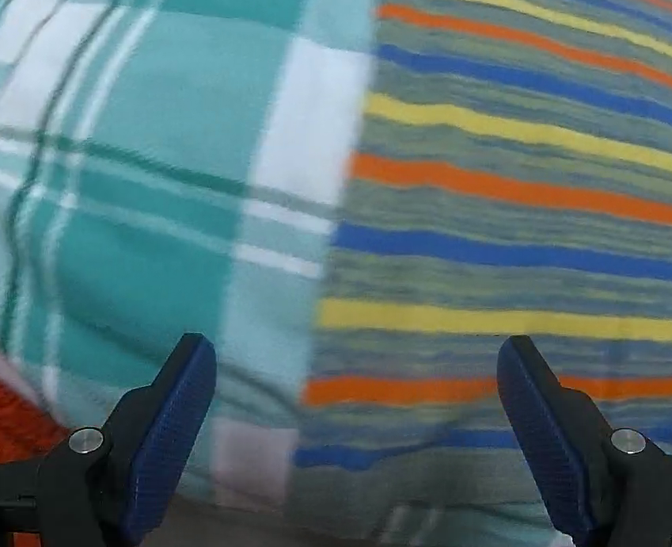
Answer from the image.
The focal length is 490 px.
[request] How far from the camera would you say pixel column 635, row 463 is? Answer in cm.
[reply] 6.8 cm.
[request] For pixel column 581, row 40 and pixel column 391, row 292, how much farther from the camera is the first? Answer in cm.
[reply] 3.6 cm.
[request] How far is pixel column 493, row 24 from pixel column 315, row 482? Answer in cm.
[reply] 22.0 cm.
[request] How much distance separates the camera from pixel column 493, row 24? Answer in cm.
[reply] 21.0 cm.
